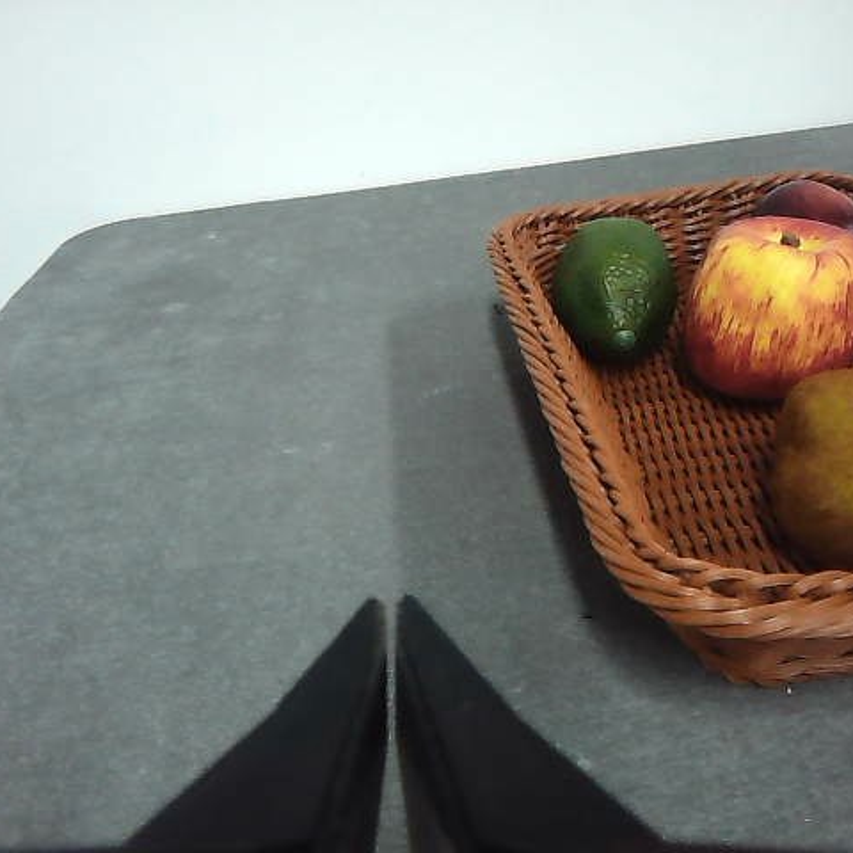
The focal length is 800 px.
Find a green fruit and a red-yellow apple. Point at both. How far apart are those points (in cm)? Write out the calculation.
Green fruit: pixel (613, 285), depth ≈ 35.4 cm
Red-yellow apple: pixel (782, 288), depth ≈ 30.1 cm
Gap in the image plane ≈ 4.9 cm
Depth gap = 35.4 - 30.1 = 5.3 cm
Straight-line distance = √(gap in the image plane² + depth gap²) = √(4.9² + 5.3²) = 7.2 cm
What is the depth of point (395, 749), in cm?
23.6
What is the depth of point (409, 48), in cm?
64.2
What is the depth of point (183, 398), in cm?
42.5
